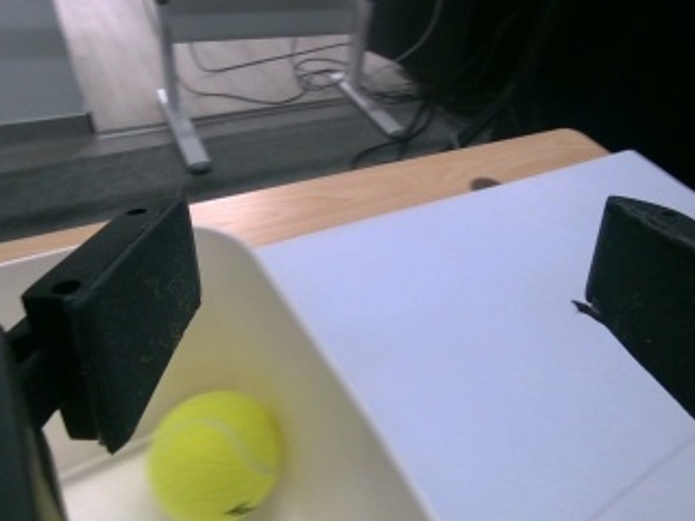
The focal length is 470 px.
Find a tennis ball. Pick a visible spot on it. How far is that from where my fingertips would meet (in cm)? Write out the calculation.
Where the fingertips would meet: at (384, 241), depth: about 10.8 cm
Tennis ball: at (214, 447), depth: about 22.9 cm
Ahead = object depth - fingertip depth = 22.9 - 10.8 = 12.1 cm
Right of the fingertips: about -7.7 cm
Down from the fingertips: about 9.5 cm
Straight-line distance = sqrt(ahead^2 + right^2 + down^2) = sqrt(12.1^2 + (-7.7)^2 + 9.5^2) = 17.2 cm
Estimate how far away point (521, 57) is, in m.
1.53
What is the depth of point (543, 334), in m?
0.40
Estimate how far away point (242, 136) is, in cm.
172.0
